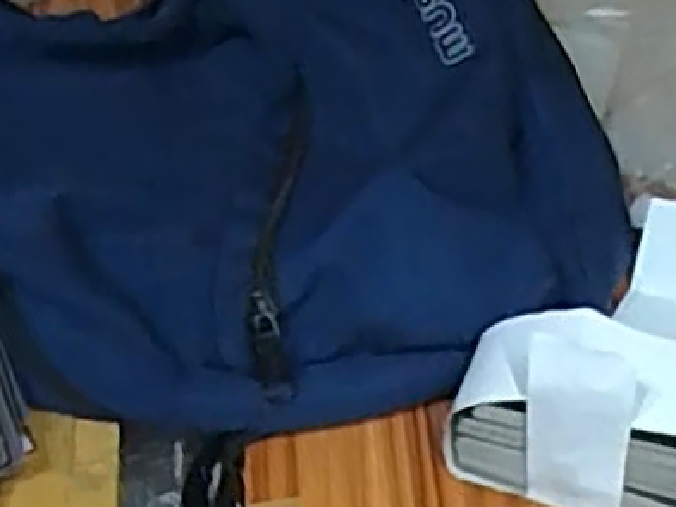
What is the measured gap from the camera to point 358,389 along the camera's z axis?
554 mm

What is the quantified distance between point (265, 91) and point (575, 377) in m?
0.311

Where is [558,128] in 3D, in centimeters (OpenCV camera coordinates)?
(11.7, -6.6, 62.0)

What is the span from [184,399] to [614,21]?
0.438 meters

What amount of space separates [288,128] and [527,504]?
26.0cm

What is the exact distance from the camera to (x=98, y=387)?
0.549 metres

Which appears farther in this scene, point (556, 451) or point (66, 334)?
point (66, 334)

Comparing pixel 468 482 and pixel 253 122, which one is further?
pixel 253 122

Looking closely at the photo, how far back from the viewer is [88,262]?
1.920ft

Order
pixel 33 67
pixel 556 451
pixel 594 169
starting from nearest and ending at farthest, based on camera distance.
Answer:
pixel 556 451, pixel 594 169, pixel 33 67

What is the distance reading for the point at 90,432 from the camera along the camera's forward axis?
1.882ft

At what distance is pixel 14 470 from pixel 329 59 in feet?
0.985

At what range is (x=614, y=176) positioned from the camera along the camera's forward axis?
0.637 m

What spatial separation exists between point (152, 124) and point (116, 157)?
0.036 meters

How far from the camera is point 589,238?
1.974ft

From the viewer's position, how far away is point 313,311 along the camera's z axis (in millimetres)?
540

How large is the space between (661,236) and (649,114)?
0.099 m

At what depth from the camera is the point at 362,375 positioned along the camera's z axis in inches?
21.76

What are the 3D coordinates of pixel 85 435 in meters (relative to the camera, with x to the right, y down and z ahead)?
(-0.126, 0.091, 0.572)

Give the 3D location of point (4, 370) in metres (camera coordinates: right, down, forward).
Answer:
(-0.159, 0.056, 0.550)

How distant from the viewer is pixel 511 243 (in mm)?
572

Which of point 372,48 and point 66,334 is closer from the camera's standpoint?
point 66,334

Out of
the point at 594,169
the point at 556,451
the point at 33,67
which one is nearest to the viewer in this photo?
the point at 556,451
